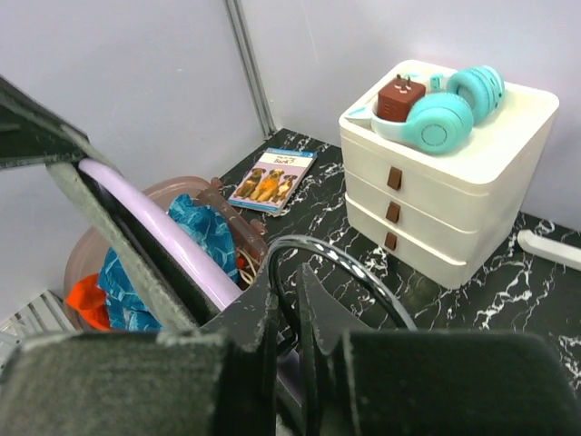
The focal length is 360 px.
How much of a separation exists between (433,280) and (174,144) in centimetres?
68.7

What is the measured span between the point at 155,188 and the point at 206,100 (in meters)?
0.274

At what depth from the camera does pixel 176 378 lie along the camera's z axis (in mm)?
33

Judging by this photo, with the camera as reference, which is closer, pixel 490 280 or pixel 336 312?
pixel 336 312

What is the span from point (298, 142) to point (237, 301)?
95.3 centimetres

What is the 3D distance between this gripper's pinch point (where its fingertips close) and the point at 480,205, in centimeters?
42.2

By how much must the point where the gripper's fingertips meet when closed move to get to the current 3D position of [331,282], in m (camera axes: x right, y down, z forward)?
(0.075, 0.098, 0.539)

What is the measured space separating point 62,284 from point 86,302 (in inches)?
11.36

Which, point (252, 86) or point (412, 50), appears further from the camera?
point (252, 86)

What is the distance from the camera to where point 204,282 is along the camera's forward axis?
150mm

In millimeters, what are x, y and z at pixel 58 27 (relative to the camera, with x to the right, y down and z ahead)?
(-427, -352, 637)

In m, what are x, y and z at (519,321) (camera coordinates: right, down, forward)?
(0.367, 0.161, 0.573)

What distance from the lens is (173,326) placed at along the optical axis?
0.196m

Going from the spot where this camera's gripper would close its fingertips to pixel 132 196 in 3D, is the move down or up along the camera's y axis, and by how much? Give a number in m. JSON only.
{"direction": "up", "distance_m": 0.034}

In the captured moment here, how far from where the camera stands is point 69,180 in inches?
9.45

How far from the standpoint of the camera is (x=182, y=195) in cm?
69.7

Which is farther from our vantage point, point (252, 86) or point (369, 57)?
point (252, 86)

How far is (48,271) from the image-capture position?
2.620 ft

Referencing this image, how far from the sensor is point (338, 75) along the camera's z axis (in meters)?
0.802

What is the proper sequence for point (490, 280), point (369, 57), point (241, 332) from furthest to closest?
point (369, 57), point (490, 280), point (241, 332)

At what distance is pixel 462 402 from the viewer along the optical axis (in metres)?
0.030

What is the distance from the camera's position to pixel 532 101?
0.507 m

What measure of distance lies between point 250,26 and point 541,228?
2.612 feet

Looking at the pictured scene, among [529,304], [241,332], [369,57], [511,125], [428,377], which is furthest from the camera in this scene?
[369,57]

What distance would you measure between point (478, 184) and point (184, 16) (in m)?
0.719

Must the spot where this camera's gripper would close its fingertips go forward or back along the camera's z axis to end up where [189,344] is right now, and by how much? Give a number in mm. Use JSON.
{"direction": "back", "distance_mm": 113}

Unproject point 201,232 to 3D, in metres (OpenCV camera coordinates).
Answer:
(-0.170, 0.020, 0.659)
